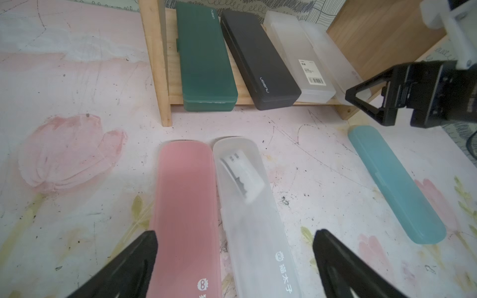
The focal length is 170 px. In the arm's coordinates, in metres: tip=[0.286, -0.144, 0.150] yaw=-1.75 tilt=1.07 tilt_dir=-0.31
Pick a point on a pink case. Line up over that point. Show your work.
Pink case: pixel (186, 273)
Spot straight below the gripper: (212, 252)
Offset right in the picture ≈ -0.026 m
Offset up in the picture ≈ -0.019 m
Picture right, in the arm's axes = (cos(yaw), sin(yaw)) = (cos(-1.75), sin(-1.75)) = (-0.178, -0.984)
Picture up, in the arm's axes = (-sin(yaw), cos(yaw)) = (0.984, -0.178)
Move = offset right * picture right + offset up * picture up = -0.026 * (-0.178, -0.984) + (-0.019) * (0.984, -0.178) = (-0.014, 0.029) m
New position = tip + move = (0.286, -0.144) + (-0.014, 0.029) = (0.272, -0.115) m
Length of the move = sqrt((-0.014)^2 + 0.029^2) = 0.032 m
Lined up to begin with (within 0.02 m)? 0.032 >= 0.02, so no
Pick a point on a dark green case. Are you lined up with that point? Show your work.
Dark green case: pixel (209, 88)
Spot straight below the gripper: (212, 252)
Offset right in the picture ≈ -0.025 m
Offset up in the picture ≈ 0.158 m
Picture right, in the arm's axes = (cos(yaw), sin(yaw)) = (cos(-1.75), sin(-1.75)) = (-0.178, -0.984)
Picture up, in the arm's axes = (-sin(yaw), cos(yaw)) = (0.984, -0.178)
Move = offset right * picture right + offset up * picture up = -0.025 * (-0.178, -0.984) + 0.158 * (0.984, -0.178) = (0.160, -0.004) m
New position = tip + move = (0.286, -0.144) + (0.160, -0.004) = (0.446, -0.148) m
Length of the move = sqrt(0.160^2 + (-0.004)^2) = 0.160 m
Lined up (within 0.02 m)? 0.160 >= 0.02, so no
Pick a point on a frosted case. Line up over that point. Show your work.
Frosted case: pixel (259, 249)
Spot straight below the gripper: (212, 252)
Offset right in the picture ≈ 0.062 m
Offset up in the picture ≈ 0.003 m
Picture right, in the arm's axes = (cos(yaw), sin(yaw)) = (cos(-1.75), sin(-1.75)) = (-0.178, -0.984)
Picture up, in the arm's axes = (-sin(yaw), cos(yaw)) = (0.984, -0.178)
Move = offset right * picture right + offset up * picture up = 0.062 * (-0.178, -0.984) + 0.003 * (0.984, -0.178) = (-0.008, -0.062) m
New position = tip + move = (0.286, -0.144) + (-0.008, -0.062) = (0.278, -0.206) m
Length of the move = sqrt((-0.008)^2 + (-0.062)^2) = 0.063 m
Lined up to begin with (within 0.02 m)? 0.063 >= 0.02, so no
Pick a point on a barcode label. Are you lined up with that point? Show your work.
Barcode label: pixel (310, 69)
Spot straight below the gripper: (212, 252)
Offset right in the picture ≈ 0.136 m
Offset up in the picture ≈ 0.241 m
Picture right, in the arm's axes = (cos(yaw), sin(yaw)) = (cos(-1.75), sin(-1.75)) = (-0.178, -0.984)
Picture up, in the arm's axes = (-sin(yaw), cos(yaw)) = (0.984, -0.178)
Move = offset right * picture right + offset up * picture up = 0.136 * (-0.178, -0.984) + 0.241 * (0.984, -0.178) = (0.213, -0.177) m
New position = tip + move = (0.286, -0.144) + (0.213, -0.177) = (0.499, -0.321) m
Length of the move = sqrt(0.213^2 + (-0.177)^2) = 0.277 m
Lined up (within 0.02 m)? 0.277 >= 0.02, so no
